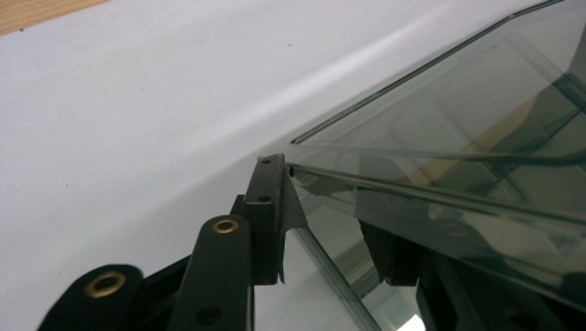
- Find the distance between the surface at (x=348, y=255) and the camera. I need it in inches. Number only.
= 6.8
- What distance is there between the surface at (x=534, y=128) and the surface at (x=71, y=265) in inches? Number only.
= 11.9
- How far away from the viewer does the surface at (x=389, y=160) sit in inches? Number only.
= 7.4
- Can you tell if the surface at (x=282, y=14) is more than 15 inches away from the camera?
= no
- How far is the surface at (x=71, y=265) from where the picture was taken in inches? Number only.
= 6.0
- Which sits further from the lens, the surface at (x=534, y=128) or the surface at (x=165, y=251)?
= surface at (x=534, y=128)
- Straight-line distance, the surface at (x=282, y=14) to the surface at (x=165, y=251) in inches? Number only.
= 7.6
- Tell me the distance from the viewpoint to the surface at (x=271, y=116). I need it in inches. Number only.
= 7.9
